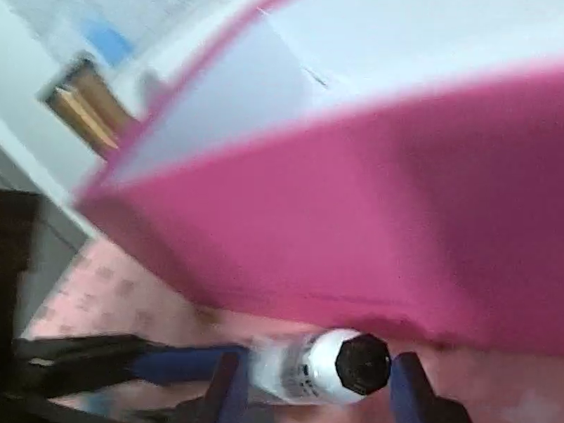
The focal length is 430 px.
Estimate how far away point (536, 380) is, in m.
0.124
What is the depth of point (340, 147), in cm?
8.8
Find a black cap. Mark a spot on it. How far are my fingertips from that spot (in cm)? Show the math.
Where the fingertips would meet: pixel (320, 375), depth: about 12.9 cm
Black cap: pixel (362, 365), depth: about 11.5 cm
Forward = object depth - fingertip depth = 11.5 - 12.9 = -1.4 cm
Right of the fingertips: about 1.1 cm
Down from the fingertips: about -0.7 cm
Distance = sqrt(forward^2 + right^2 + down^2) = sqrt((-1.4)^2 + 1.1^2 + (-0.7)^2) = 1.9 cm
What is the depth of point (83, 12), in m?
0.497
